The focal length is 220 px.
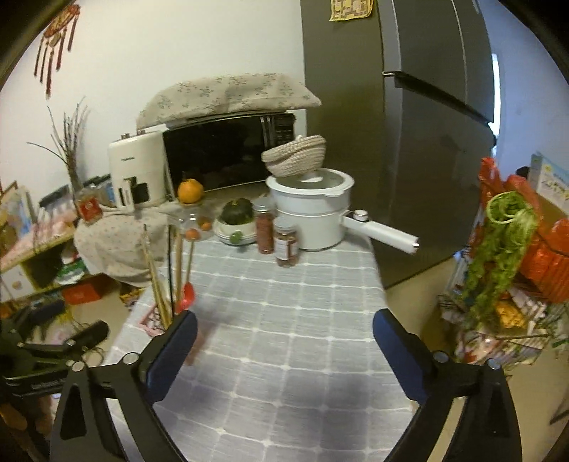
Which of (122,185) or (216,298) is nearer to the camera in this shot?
(216,298)

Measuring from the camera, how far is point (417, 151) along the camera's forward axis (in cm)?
51.9

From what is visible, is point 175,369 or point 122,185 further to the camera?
point 122,185

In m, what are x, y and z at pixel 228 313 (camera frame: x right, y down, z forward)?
(-0.122, 0.133, 0.435)

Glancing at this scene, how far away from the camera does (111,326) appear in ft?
2.325

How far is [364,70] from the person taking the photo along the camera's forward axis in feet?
1.567

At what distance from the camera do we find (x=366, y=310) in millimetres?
424

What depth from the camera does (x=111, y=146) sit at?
20.98 inches

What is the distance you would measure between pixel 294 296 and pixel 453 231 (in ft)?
3.002

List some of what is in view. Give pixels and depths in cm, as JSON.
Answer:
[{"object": "white electric pot", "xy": [313, 210], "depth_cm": 51.6}]

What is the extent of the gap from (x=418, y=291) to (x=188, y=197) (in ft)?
3.230

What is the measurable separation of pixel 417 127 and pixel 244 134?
0.538 m

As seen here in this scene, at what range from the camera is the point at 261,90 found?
0.553 meters

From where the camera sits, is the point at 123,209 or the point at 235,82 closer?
the point at 235,82

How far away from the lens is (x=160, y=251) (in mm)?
745

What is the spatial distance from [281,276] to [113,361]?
1.459 ft

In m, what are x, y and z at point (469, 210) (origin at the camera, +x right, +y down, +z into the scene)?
(0.945, -0.205, 0.825)

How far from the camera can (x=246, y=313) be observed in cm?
43.7
